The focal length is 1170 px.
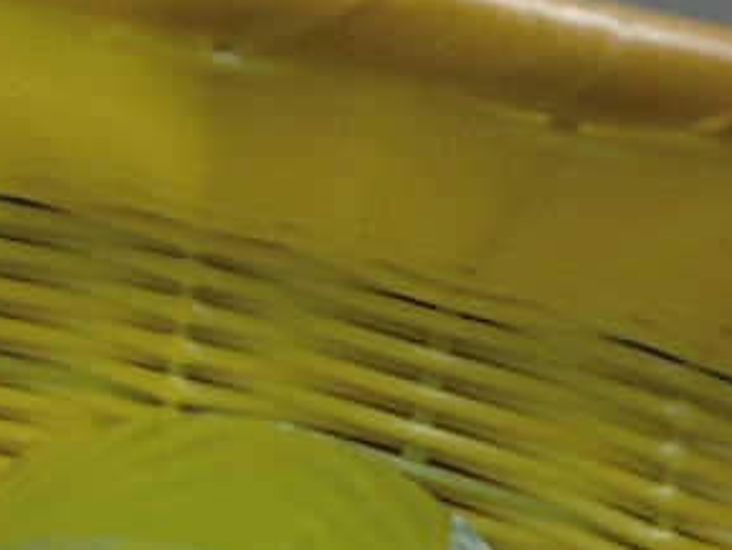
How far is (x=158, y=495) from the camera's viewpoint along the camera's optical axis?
5.66 inches

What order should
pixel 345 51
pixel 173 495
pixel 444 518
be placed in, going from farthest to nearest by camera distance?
pixel 444 518
pixel 173 495
pixel 345 51

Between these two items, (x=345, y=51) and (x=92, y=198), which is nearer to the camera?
(x=345, y=51)

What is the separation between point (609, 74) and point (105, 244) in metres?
0.090

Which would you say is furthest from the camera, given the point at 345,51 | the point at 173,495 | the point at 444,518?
the point at 444,518

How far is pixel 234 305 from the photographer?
0.174 metres

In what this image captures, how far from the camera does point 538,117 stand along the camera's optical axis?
11.5 cm

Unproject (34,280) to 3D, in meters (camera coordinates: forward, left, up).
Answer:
(0.176, 0.049, -0.001)

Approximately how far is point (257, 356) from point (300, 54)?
0.229 ft

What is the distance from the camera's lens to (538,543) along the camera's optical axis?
0.572 ft

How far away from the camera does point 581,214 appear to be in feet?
0.446

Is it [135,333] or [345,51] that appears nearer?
[345,51]

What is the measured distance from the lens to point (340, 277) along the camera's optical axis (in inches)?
6.72

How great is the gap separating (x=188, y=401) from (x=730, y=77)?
0.323ft

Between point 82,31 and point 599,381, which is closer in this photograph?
point 82,31

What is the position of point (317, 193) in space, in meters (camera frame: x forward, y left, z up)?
(0.150, 0.006, 0.010)

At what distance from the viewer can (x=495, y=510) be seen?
175 mm

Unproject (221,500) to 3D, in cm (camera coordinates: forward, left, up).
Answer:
(14.4, 1.7, -2.7)

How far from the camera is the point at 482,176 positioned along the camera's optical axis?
132mm

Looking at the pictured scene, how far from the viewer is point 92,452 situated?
0.163 meters

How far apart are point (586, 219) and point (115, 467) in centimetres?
6.8

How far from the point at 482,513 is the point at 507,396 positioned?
1.8 centimetres

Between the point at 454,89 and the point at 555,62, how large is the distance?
11 millimetres
